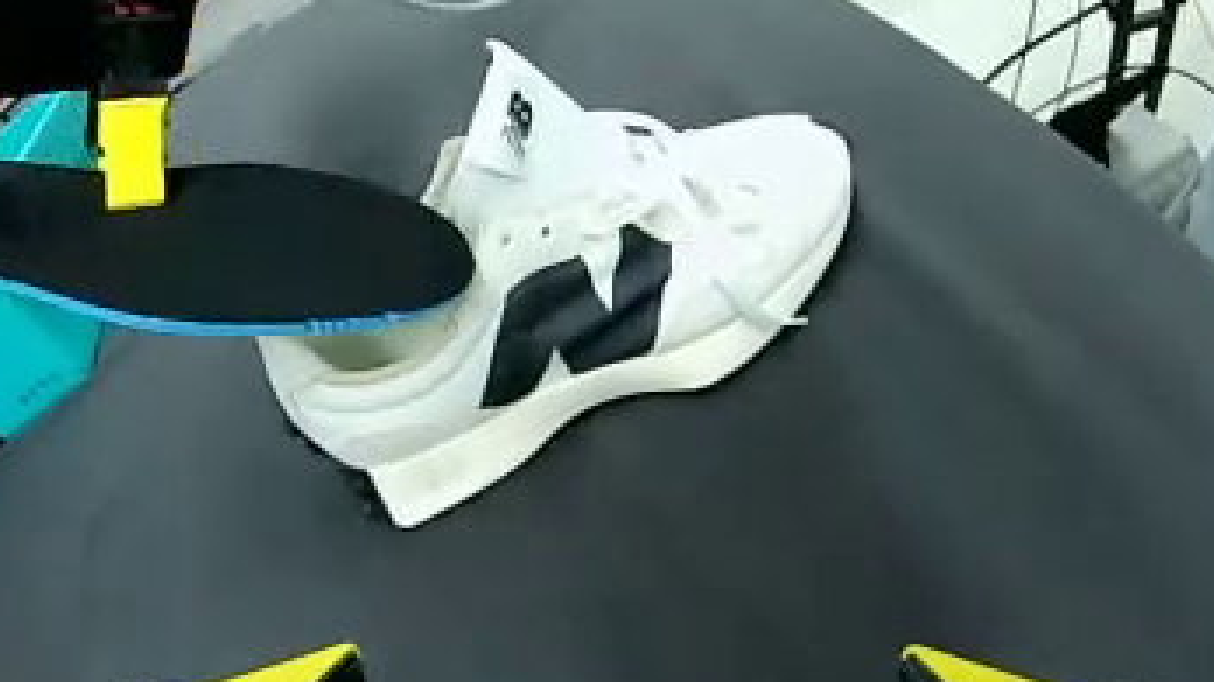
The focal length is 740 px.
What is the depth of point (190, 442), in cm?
40.9
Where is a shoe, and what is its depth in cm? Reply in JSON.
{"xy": [652, 250], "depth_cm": 30.5}
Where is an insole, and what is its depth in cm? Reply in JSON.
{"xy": [257, 250], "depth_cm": 21.4}
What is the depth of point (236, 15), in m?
2.693
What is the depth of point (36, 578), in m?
0.380
